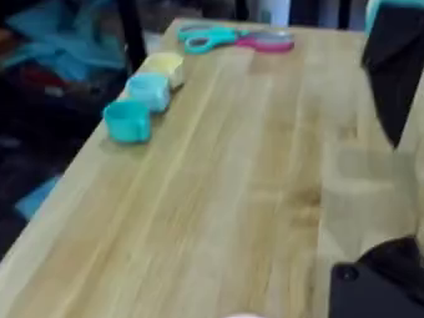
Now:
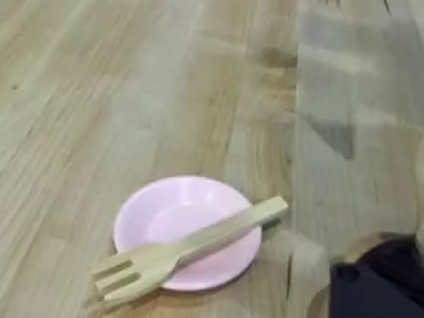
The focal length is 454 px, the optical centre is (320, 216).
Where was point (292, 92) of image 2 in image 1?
[316, 228]
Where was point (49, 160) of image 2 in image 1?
[151, 310]
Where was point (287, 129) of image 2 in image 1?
[311, 261]
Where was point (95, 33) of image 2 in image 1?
[176, 202]
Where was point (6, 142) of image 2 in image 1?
[126, 300]
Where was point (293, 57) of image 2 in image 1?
[318, 197]
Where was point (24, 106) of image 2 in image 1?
[134, 271]
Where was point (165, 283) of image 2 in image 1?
out of view
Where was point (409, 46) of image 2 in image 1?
[414, 167]
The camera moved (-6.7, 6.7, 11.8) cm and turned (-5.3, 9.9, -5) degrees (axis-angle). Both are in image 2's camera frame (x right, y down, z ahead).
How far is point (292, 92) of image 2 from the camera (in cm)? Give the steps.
Same point in image 1: (316, 228)
Lens distortion: small
Corrected for the turn = (316, 228) rotated by (5.3, -9.9, 5) degrees = (237, 182)
Disparity in y = 182 - 92 = 90 px
Pixels from centre = 182 - 216 = -34 px
Depth = (focal length · move down - pixels from centre · move ahead) / disparity = (454 · 6.7 - (-34) · 11.8) / 90 = (3041.8 - (-401.2)) / 90 = 3443 / 90 = 38.3 cm
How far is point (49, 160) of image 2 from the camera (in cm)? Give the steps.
Same point in image 1: (151, 310)
Lens distortion: small
Corrected for the turn = (151, 310) rotated by (5.3, -9.9, 5) degrees = (51, 253)
Disparity in y = 253 - 160 = 93 px
Pixels from centre = 253 - 216 = 37 px
Depth = (focal length · move down - pixels from centre · move ahead) / disparity = (454 · 6.7 - 37 · 11.8) / 93 = (3041.8 - 436.6) / 93 = 2605.2 / 93 = 28.0 cm
